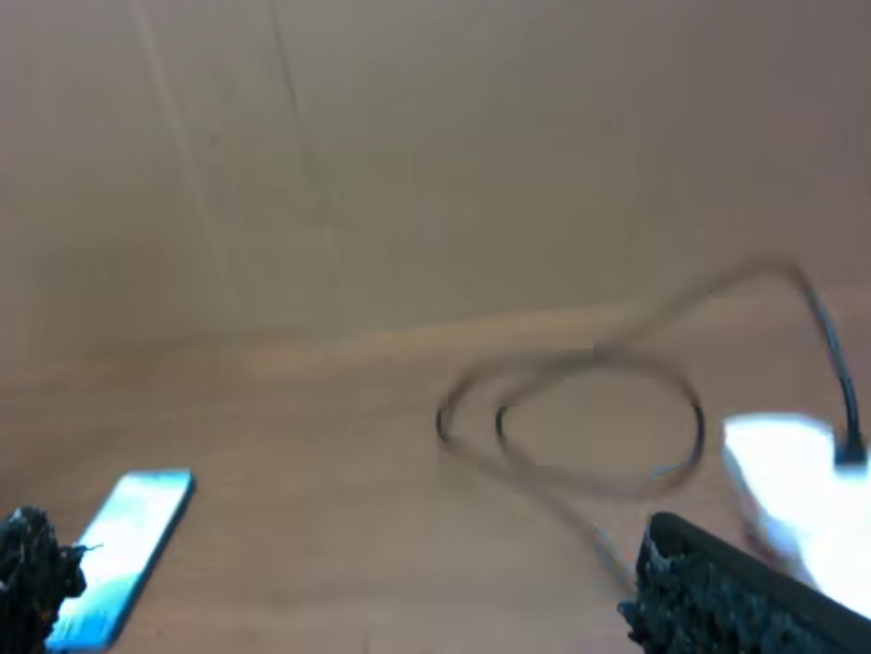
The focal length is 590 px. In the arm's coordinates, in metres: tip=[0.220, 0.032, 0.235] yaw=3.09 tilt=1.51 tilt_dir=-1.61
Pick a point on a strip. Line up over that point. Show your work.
Strip: pixel (815, 482)
Where the gripper would land: below the image
Error right in the image: about 0.208 m
Error up in the image: about 0.168 m
Image right, in the arm's axes = (cos(yaw), sin(yaw)) = (cos(3.09), sin(3.09)) = (-0.999, 0.052)
Image up, in the arm's axes = (-sin(yaw), cos(yaw)) = (-0.052, -0.999)
Move = error right * image right + error up * image up = 0.208 * (-0.999, 0.052) + 0.168 * (-0.052, -0.999) = (-0.217, -0.157) m
New position = tip + move = (0.220, 0.032) + (-0.217, -0.157) = (0.003, -0.125) m
Distance to move = sqrt((-0.217)^2 + (-0.157)^2) = 0.268 m
Already lined up (within 0.02 m)? 0.268 >= 0.02, so no
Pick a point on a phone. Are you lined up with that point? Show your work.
Phone: pixel (117, 545)
Where the gripper would land: below the image
Error right in the image: about -0.242 m
Error up in the image: about 0.249 m
Image right, in the arm's axes = (cos(yaw), sin(yaw)) = (cos(3.09), sin(3.09)) = (-0.999, 0.052)
Image up, in the arm's axes = (-sin(yaw), cos(yaw)) = (-0.052, -0.999)
Move = error right * image right + error up * image up = -0.242 * (-0.999, 0.052) + 0.249 * (-0.052, -0.999) = (0.229, -0.261) m
New position = tip + move = (0.220, 0.032) + (0.229, -0.261) = (0.449, -0.229) m
Distance to move = sqrt(0.229^2 + (-0.261)^2) = 0.347 m
Lined up (within 0.02 m)? 0.347 >= 0.02, so no
